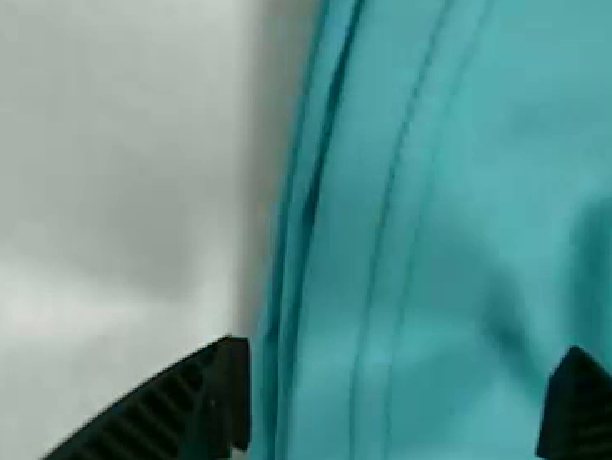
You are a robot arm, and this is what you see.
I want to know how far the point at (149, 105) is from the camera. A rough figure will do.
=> about 12 centimetres
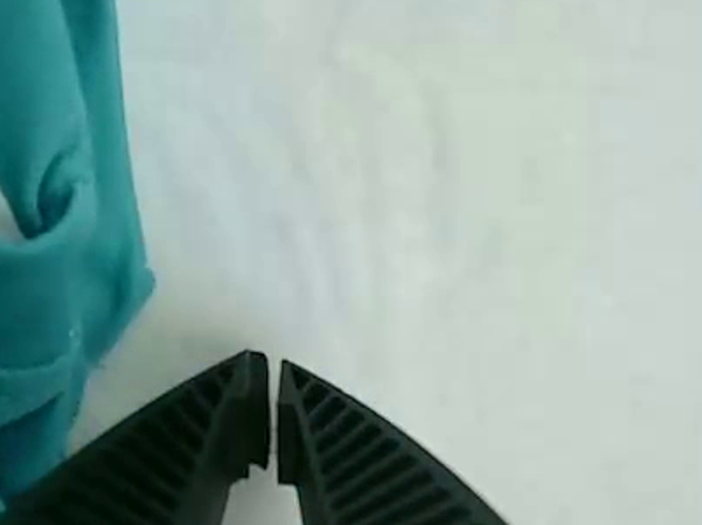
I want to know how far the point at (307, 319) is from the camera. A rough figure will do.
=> about 15 centimetres
